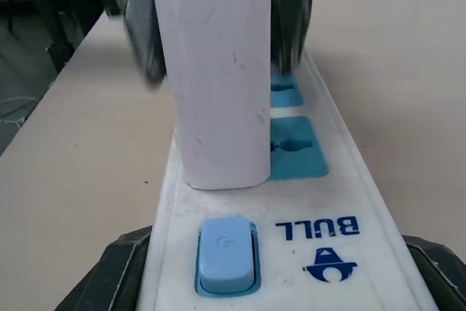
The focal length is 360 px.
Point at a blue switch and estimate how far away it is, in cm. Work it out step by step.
Location: (226, 270)
Endpoints: (197, 257), (253, 254)
Size in pixels = sqrt((253 - 197)^2 + (257 - 254)^2) = 56 px
Physical size: about 1.1 cm
Depth = focal length * physical size / size in pixels = 360 * 1.1 / 56 = 7.1 cm
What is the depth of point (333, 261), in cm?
7.1
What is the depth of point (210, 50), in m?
0.070
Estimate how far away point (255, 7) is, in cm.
6.7
